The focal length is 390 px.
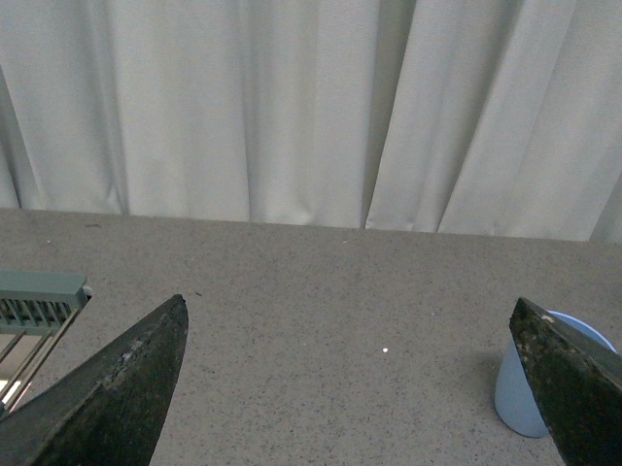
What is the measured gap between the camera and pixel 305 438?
0.355 metres

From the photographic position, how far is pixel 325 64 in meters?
0.520

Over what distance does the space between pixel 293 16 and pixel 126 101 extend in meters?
0.267

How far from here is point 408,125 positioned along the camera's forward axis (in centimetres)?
55.4

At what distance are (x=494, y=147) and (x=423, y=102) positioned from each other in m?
0.129

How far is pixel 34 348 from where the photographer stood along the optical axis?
1.400 feet

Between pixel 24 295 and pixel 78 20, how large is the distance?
1.209 ft

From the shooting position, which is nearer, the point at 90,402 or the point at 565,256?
the point at 90,402

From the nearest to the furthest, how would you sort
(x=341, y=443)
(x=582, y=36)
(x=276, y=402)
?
(x=341, y=443)
(x=276, y=402)
(x=582, y=36)

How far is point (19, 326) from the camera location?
46.5cm

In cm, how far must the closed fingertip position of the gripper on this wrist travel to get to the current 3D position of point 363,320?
39.2

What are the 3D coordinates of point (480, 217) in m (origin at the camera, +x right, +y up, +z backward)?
(0.278, 0.035, -0.632)

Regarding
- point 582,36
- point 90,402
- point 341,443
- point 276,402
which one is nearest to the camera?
point 90,402

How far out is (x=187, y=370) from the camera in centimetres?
40.6

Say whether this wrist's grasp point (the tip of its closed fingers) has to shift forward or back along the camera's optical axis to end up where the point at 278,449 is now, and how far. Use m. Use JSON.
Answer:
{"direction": "forward", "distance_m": 0.243}

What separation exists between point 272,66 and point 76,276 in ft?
1.252

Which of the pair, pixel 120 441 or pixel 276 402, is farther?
pixel 276 402

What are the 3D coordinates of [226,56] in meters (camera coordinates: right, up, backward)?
(-0.113, 0.247, -0.522)

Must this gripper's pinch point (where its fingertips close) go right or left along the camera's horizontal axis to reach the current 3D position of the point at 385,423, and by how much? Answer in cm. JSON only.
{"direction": "right", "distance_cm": 6.2}

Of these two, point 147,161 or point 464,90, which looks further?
point 147,161

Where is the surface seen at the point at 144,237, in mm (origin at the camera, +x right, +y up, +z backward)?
(-260, 3, -605)

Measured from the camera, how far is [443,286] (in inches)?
21.40

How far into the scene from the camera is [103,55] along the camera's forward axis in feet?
1.756

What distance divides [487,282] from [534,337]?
20.08 inches

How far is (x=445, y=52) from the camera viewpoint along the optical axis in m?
0.506

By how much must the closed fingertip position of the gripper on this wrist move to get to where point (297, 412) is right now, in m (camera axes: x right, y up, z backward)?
(-0.023, -0.150, -0.274)

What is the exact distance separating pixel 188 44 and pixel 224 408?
0.453m
